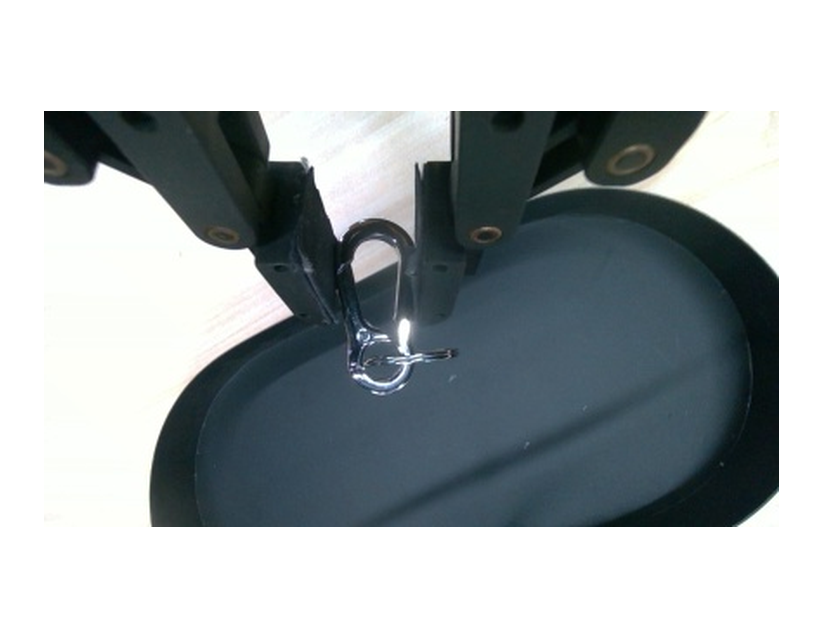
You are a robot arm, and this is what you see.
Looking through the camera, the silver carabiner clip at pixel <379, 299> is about 0.201 m away.
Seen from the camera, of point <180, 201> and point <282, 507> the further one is point <282, 507>.
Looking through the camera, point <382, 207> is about 0.205 m away.
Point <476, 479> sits 0.186 m from the camera.
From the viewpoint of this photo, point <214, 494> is 0.210 m away.
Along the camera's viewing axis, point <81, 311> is 0.236 m out.
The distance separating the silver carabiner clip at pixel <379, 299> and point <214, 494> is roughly 0.144 m.
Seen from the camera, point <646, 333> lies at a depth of 0.178 m.
